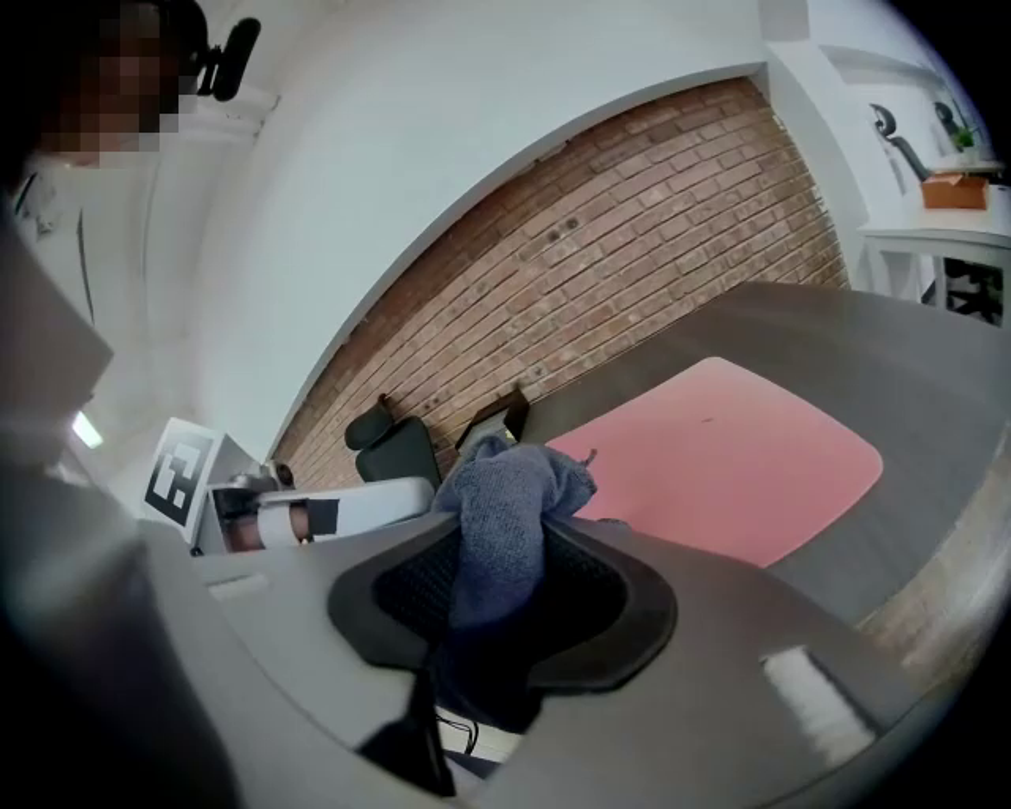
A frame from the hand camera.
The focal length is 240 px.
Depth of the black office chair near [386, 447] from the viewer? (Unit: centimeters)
101.5
